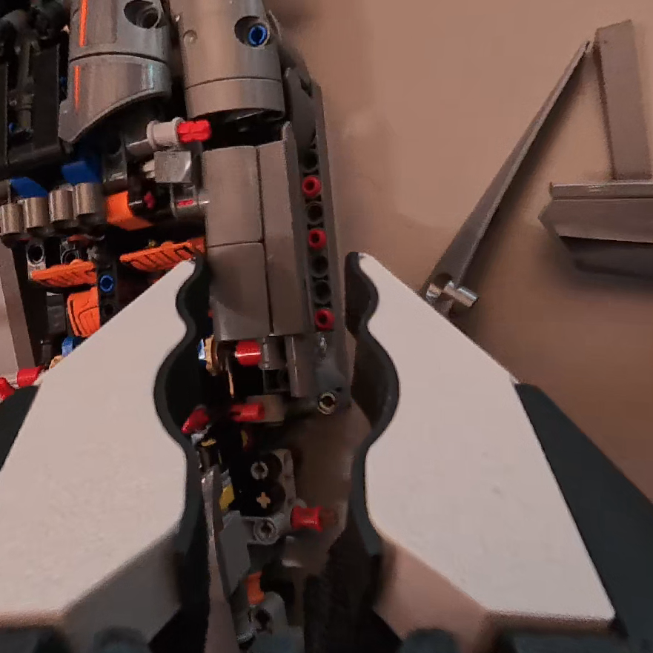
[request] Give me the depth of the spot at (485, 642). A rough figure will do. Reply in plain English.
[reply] Relative to the camera, the spot at (485, 642) sits at a depth of 6 cm.
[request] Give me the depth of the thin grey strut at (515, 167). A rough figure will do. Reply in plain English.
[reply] Relative to the camera, the thin grey strut at (515, 167) sits at a depth of 15 cm.
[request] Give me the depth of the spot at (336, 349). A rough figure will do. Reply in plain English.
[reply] Relative to the camera, the spot at (336, 349) sits at a depth of 18 cm.
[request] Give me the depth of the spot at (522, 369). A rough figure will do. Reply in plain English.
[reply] Relative to the camera, the spot at (522, 369) sits at a depth of 17 cm.
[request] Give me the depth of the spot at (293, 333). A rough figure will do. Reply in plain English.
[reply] Relative to the camera, the spot at (293, 333) sits at a depth of 15 cm.
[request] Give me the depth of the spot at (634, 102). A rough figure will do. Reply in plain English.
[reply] Relative to the camera, the spot at (634, 102) sits at a depth of 16 cm.
